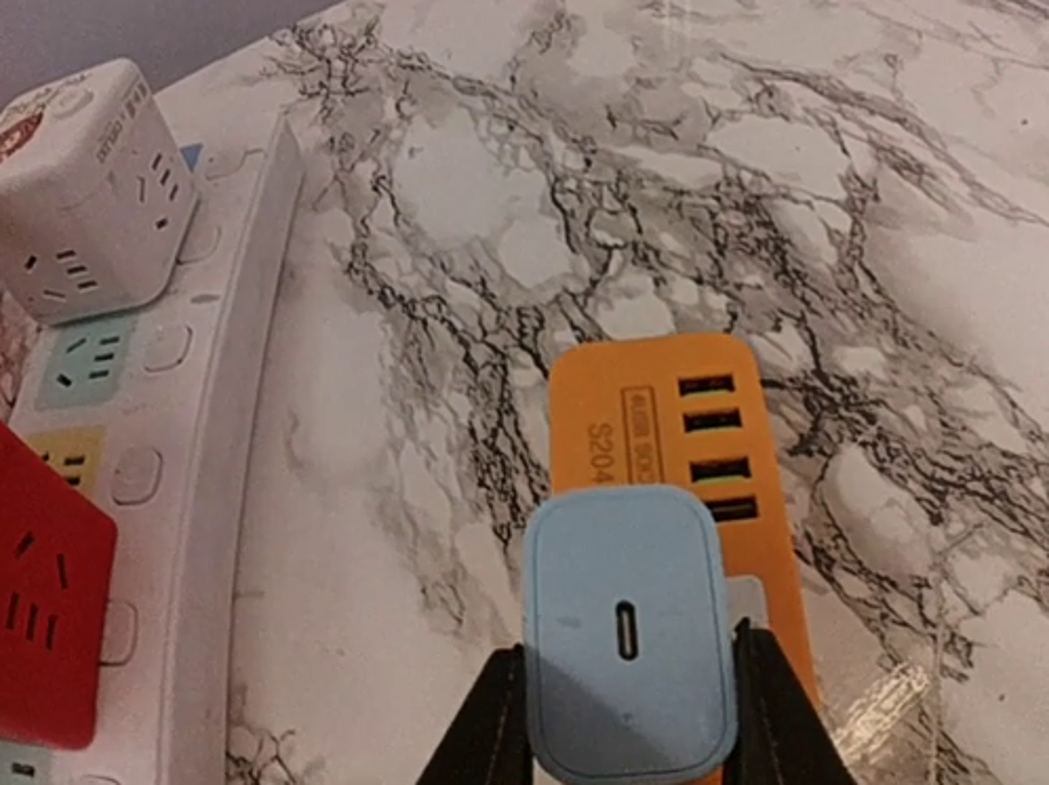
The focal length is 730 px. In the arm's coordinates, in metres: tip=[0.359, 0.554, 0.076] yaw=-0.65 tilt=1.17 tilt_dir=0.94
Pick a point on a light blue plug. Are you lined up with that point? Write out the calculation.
Light blue plug: pixel (624, 624)
Going straight down, the gripper lands at: (612, 680)
Error right in the picture ≈ 0.003 m
Error up in the picture ≈ 0.006 m
Picture right, in the arm's axes = (cos(yaw), sin(yaw)) = (cos(-0.65), sin(-0.65)) = (0.796, -0.605)
Picture up, in the arm's axes = (-sin(yaw), cos(yaw)) = (0.605, 0.796)
Move = error right * picture right + error up * picture up = 0.003 * (0.796, -0.605) + 0.006 * (0.605, 0.796) = (0.006, 0.003) m
Goal = tip + move = (0.359, 0.554) + (0.006, 0.003) = (0.365, 0.557) m
Length of the move = sqrt(0.006^2 + 0.003^2) = 0.007 m
Lined up (within 0.02 m)? 0.007 < 0.02, so yes
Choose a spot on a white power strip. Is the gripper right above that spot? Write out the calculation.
White power strip: pixel (243, 445)
Going straight down, the gripper lands at: (612, 680)
Error right in the picture ≈ -0.105 m
Error up in the picture ≈ 0.072 m
Picture right, in the arm's axes = (cos(yaw), sin(yaw)) = (cos(-0.65), sin(-0.65)) = (0.796, -0.605)
Picture up, in the arm's axes = (-sin(yaw), cos(yaw)) = (0.605, 0.796)
Move = error right * picture right + error up * picture up = -0.105 * (0.796, -0.605) + 0.072 * (0.605, 0.796) = (-0.040, 0.121) m
Goal = tip + move = (0.359, 0.554) + (-0.040, 0.121) = (0.319, 0.675) m
Length of the move = sqrt((-0.040)^2 + 0.121^2) = 0.127 m
Lined up (within 0.02 m)? 0.127 >= 0.02, so no
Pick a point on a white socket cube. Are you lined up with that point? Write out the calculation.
White socket cube: pixel (78, 188)
Going straight down, the gripper lands at: (612, 680)
Error right in the picture ≈ -0.137 m
Error up in the picture ≈ 0.106 m
Picture right, in the arm's axes = (cos(yaw), sin(yaw)) = (cos(-0.65), sin(-0.65)) = (0.796, -0.605)
Picture up, in the arm's axes = (-sin(yaw), cos(yaw)) = (0.605, 0.796)
Move = error right * picture right + error up * picture up = -0.137 * (0.796, -0.605) + 0.106 * (0.605, 0.796) = (-0.045, 0.167) m
Goal = tip + move = (0.359, 0.554) + (-0.045, 0.167) = (0.314, 0.721) m
Length of the move = sqrt((-0.045)^2 + 0.167^2) = 0.173 m
Lined up (within 0.02 m)? 0.173 >= 0.02, so no
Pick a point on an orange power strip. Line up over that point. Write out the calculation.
Orange power strip: pixel (664, 426)
Going straight down, the gripper lands at: (612, 680)
Error right in the picture ≈ 0.011 m
Error up in the picture ≈ 0.063 m
Picture right, in the arm's axes = (cos(yaw), sin(yaw)) = (cos(-0.65), sin(-0.65)) = (0.796, -0.605)
Picture up, in the arm's axes = (-sin(yaw), cos(yaw)) = (0.605, 0.796)
Move = error right * picture right + error up * picture up = 0.011 * (0.796, -0.605) + 0.063 * (0.605, 0.796) = (0.047, 0.043) m
Goal = tip + move = (0.359, 0.554) + (0.047, 0.043) = (0.406, 0.597) m
Length of the move = sqrt(0.047^2 + 0.043^2) = 0.064 m
Lined up before the move (within 0.02 m)? 0.064 >= 0.02, so no
